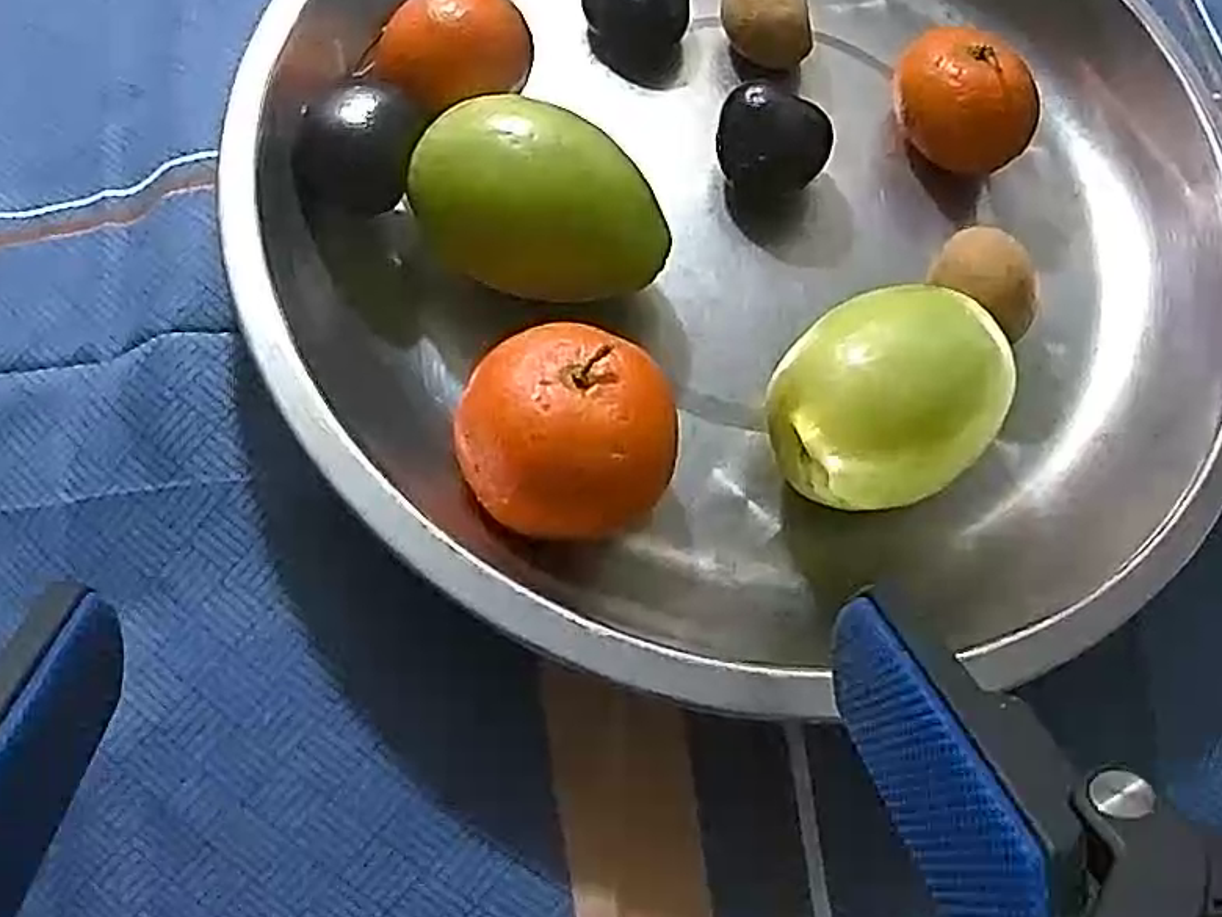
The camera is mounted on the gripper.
To push the small brown fruit at (x=984, y=264) off the farther of the photo's left and right edges, which side of it do I poke, right or left?
Answer: Right.
If the small brown fruit at (x=984, y=264) were exchanged with the dark wrinkled fruit at (x=357, y=135), would the small brown fruit at (x=984, y=264) have to travel leftward in the camera's view?
Answer: Yes.
With a close-up lens at one fixed working distance, which of the dark wrinkled fruit at (x=357, y=135) or the steel bowl at (x=1131, y=427) would take more scanning to image completely?
Answer: The steel bowl.
